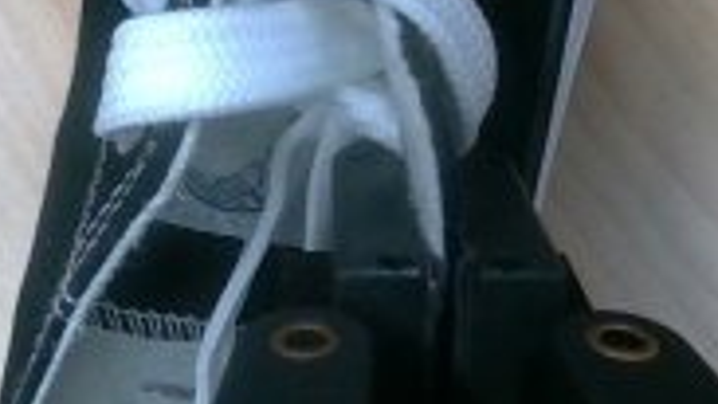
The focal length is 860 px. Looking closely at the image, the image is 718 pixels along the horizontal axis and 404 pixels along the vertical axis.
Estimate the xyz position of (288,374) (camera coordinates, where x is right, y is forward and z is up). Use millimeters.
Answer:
(-6, 70, -14)

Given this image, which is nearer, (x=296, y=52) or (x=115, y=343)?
(x=296, y=52)

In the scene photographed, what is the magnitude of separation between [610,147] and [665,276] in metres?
0.040

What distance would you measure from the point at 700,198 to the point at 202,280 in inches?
7.10

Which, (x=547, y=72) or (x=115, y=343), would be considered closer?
(x=115, y=343)

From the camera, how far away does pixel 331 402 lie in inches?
2.63

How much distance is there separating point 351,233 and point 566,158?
0.575 ft

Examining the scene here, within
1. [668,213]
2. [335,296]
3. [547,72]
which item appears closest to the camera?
[335,296]

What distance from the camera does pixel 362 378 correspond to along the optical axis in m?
0.069

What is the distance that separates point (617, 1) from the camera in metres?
0.253

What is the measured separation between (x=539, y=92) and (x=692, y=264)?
13.6 cm

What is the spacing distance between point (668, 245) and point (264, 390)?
207mm

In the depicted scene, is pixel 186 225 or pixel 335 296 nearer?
pixel 335 296

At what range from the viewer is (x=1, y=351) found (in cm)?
24.5

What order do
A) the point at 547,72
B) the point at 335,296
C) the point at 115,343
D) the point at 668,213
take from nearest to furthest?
the point at 335,296 → the point at 115,343 → the point at 547,72 → the point at 668,213

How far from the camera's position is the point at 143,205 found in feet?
0.355

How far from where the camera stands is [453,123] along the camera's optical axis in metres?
0.104

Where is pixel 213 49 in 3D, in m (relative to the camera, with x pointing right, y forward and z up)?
(-0.016, 0.091, 0.017)

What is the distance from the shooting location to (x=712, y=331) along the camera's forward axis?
0.250m

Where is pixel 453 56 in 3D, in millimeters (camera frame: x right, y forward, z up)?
(11, 98, 17)

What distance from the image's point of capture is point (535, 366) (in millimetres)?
79

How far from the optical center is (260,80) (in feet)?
0.302
